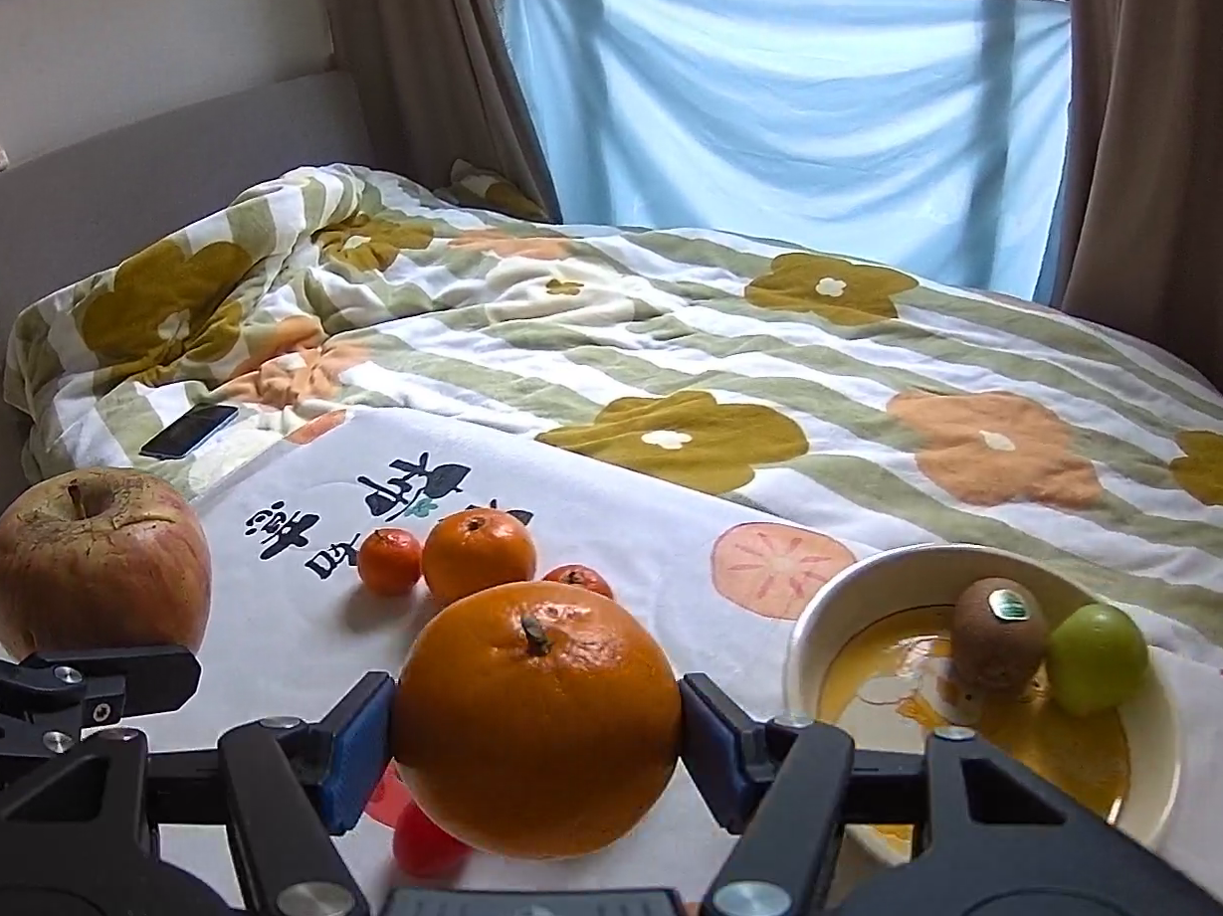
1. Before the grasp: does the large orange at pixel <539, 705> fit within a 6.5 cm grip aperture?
Yes.
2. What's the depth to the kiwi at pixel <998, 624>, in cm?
28.3
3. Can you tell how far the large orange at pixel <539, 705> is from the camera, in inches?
4.6
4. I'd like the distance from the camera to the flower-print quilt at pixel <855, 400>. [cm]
86.3
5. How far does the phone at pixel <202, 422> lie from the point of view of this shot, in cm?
97.5
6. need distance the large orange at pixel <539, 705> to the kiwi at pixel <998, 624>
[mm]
268
